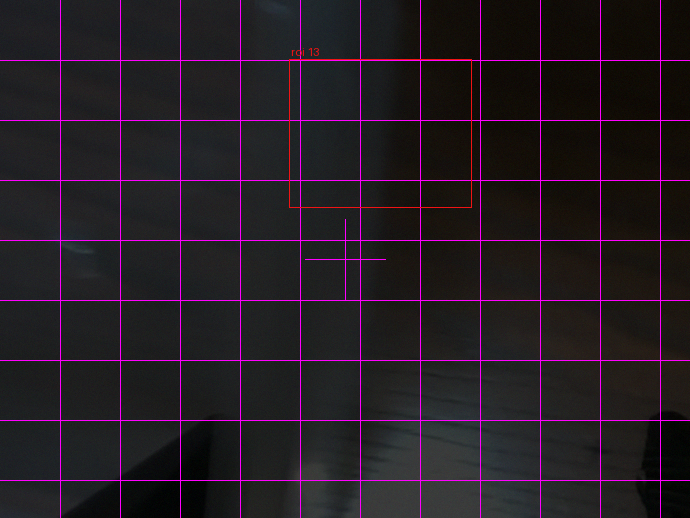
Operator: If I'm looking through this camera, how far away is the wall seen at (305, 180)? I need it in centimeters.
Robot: It's about 16.4 cm away.
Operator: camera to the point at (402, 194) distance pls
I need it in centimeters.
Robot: Roughly 15.9 cm.
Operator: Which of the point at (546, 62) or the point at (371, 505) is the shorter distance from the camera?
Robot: Going with the point at (546, 62).
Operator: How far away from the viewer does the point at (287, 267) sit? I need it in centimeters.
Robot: About 16.8 cm.
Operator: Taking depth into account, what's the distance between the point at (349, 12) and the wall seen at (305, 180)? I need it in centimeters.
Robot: Looks like 4.4 cm.
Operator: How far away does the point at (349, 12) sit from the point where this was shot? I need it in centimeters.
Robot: Maybe 15.7 cm.
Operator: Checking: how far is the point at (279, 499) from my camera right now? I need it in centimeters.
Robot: The camera is 17.7 cm from the point at (279, 499).
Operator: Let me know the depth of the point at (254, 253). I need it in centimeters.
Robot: Maybe 17.0 cm.
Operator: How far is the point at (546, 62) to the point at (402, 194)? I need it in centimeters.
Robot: Looks like 4.8 cm.
